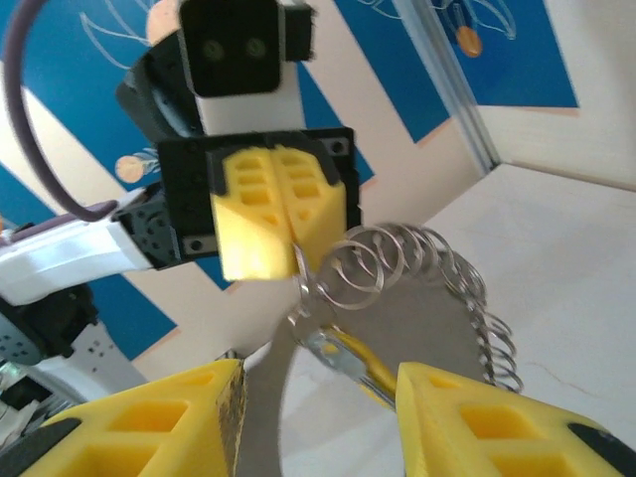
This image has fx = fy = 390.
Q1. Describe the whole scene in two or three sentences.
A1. A robot arm with yellow gripper fingers holds a coiled metal wire with a small silver and yellow item hanging near it. Another pair of yellow fingers reaches in from the bottom of the view. Behind them are a pale surface and blue panels with round, wood-coloured pieces and thin pale cords.

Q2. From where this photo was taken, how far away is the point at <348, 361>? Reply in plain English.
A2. Somewhere near 5.5in.

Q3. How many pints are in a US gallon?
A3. There are 8 US pints in a US gallon.

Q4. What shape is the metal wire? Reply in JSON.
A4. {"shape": "coil"}

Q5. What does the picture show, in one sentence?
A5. It shows a robot gripper with yellow fingers holding a coiled metal wire, seen from between another pair of yellow fingers.

